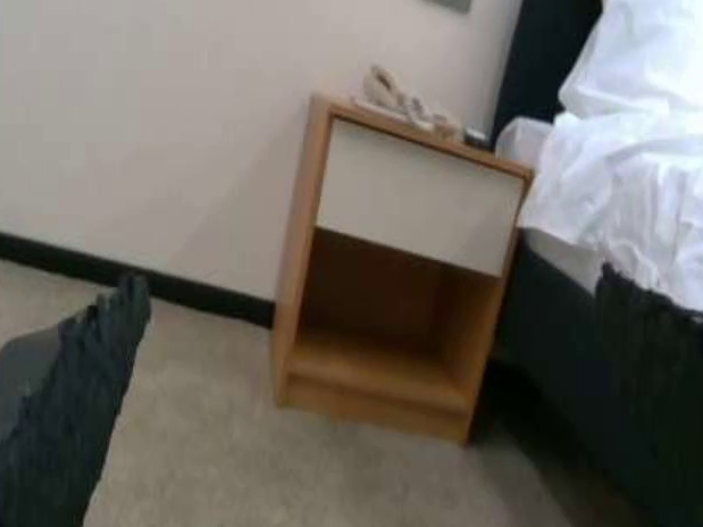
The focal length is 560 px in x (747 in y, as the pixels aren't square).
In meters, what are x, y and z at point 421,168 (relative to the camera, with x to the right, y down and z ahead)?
(0.126, -0.127, 1.011)

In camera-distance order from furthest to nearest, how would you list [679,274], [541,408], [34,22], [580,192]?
[541,408] → [34,22] → [580,192] → [679,274]

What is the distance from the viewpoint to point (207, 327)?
1249mm

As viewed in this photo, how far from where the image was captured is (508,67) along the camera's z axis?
4.271 feet

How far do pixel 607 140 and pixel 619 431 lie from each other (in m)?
0.341

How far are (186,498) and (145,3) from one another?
0.786 m

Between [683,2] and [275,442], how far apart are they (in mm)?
1032

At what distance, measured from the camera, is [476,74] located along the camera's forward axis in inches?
52.67

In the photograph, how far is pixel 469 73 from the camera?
1334 mm

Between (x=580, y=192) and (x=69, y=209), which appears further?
(x=69, y=209)

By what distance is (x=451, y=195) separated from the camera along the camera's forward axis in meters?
1.034

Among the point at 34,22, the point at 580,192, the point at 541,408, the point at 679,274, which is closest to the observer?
the point at 679,274

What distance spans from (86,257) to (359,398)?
67.3 cm

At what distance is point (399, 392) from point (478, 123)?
1.816ft

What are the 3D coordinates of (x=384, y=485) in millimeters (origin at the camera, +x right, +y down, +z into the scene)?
(57, 293, 961)

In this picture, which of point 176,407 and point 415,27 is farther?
point 415,27

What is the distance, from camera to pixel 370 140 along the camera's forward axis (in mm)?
981

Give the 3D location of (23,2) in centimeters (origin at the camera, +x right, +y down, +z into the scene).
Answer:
(-67.1, -39.9, 111.9)

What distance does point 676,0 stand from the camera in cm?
114.5

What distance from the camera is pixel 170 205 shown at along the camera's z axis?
126.1 centimetres

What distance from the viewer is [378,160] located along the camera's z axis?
99.2cm

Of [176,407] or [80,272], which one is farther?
[80,272]
